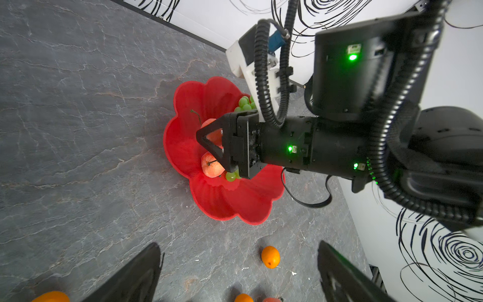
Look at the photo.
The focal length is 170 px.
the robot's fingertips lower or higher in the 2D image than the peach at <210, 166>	lower
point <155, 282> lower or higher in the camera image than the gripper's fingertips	lower
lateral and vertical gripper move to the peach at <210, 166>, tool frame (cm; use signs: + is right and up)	-4.6, -5.1
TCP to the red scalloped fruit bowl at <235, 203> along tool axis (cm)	15.7
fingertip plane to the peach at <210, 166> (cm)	16.6
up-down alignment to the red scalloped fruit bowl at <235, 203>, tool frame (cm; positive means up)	-11.4
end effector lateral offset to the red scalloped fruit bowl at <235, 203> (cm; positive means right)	-0.7
